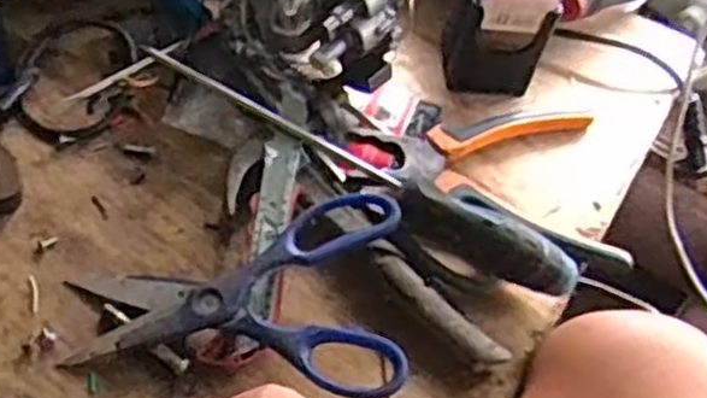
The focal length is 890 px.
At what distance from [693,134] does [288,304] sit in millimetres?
355

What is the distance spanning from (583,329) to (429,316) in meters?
0.084

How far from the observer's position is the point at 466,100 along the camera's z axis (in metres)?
0.660

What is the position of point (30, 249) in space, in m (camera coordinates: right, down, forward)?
(-0.198, 0.031, 0.527)

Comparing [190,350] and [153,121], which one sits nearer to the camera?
[190,350]

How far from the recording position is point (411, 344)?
534 millimetres

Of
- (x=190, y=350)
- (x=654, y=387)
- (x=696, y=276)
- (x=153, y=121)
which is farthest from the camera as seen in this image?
(x=696, y=276)

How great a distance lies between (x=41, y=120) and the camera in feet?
1.911

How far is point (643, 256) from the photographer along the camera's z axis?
33.68 inches

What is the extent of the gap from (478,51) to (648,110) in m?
0.139

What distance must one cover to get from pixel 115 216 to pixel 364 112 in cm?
18.9

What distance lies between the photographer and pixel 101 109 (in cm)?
59.6

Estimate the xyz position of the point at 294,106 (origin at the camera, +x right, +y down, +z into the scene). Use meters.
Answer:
(-0.040, -0.061, 0.589)

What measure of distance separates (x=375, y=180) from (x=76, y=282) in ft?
0.639

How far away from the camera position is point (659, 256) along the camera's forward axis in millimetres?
848

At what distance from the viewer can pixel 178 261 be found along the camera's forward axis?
0.541m

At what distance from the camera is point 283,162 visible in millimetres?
565

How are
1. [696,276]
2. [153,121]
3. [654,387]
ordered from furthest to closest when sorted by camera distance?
1. [696,276]
2. [153,121]
3. [654,387]

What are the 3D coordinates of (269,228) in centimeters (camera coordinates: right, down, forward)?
(-5.2, 1.8, 54.0)

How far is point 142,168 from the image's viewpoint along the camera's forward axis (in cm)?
57.9

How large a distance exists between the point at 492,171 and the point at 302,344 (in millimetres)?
208

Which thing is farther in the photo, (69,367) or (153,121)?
(153,121)

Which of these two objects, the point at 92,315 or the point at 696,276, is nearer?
the point at 92,315
